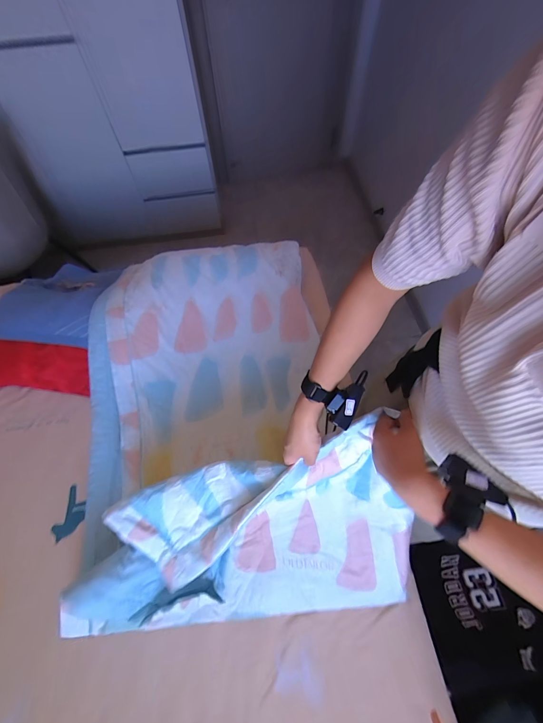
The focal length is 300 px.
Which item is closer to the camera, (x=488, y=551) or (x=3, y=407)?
(x=488, y=551)

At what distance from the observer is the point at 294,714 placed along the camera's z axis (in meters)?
0.624

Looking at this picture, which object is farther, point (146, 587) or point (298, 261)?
point (298, 261)

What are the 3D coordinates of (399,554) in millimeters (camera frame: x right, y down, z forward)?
(261, 396, 612)

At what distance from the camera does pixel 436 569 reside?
1.075 meters

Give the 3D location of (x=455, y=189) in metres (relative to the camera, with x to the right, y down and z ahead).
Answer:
(0.153, -0.143, 0.249)

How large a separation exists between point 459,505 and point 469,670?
3.636 feet

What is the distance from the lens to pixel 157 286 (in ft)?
3.223

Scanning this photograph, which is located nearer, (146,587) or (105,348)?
(146,587)

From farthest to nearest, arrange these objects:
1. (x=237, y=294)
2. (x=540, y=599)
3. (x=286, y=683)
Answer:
(x=237, y=294) → (x=286, y=683) → (x=540, y=599)

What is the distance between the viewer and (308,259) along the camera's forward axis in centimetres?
115.1

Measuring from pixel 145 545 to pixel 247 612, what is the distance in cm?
28.2

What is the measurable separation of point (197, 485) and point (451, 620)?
1.052 meters

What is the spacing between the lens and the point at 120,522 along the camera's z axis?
0.619m

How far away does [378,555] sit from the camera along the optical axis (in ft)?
2.061

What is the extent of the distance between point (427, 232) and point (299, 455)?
0.370 metres

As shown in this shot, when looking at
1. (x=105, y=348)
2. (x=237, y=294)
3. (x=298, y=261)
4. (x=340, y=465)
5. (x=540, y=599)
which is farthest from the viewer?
(x=298, y=261)

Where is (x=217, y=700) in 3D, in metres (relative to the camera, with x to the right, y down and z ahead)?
(-0.118, 0.736, 0.649)

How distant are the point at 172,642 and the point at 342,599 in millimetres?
411

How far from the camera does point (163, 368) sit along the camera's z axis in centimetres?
92.9

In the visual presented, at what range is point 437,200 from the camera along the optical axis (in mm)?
277

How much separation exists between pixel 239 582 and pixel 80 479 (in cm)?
52.1

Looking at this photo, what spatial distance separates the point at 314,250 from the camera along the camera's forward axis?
211.8 centimetres
